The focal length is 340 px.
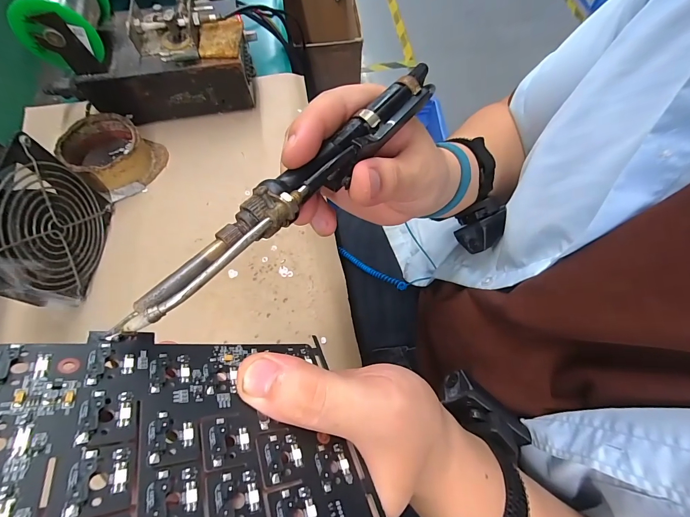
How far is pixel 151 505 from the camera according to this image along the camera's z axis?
0.10m

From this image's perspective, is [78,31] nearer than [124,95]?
Yes

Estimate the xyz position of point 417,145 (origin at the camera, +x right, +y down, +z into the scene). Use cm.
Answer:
(4.4, -6.9, 20.5)

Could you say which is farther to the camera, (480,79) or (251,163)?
(480,79)

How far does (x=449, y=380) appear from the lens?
0.856 ft

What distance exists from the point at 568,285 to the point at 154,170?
429 millimetres

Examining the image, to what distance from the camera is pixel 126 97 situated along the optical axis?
15.13 inches

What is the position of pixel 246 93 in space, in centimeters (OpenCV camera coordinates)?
(-11.8, -19.8, 40.2)

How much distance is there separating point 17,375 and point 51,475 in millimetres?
34

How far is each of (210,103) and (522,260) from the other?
0.39 m

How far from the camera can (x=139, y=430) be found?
11.0 centimetres

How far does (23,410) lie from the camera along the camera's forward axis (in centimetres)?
9.9

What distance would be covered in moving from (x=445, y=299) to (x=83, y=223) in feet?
1.22

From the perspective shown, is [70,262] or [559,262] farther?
[70,262]

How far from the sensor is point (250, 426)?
0.422 feet

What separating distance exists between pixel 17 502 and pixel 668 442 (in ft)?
0.87

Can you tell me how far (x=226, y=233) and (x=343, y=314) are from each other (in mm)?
217

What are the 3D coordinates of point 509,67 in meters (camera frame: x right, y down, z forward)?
(0.794, -0.921, 1.616)

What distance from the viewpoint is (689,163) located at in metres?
0.17

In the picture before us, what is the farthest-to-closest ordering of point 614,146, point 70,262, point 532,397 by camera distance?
point 70,262 → point 532,397 → point 614,146

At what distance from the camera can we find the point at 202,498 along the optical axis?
10.5cm

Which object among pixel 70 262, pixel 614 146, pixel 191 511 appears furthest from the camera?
pixel 70 262

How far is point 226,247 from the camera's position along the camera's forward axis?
0.14 metres
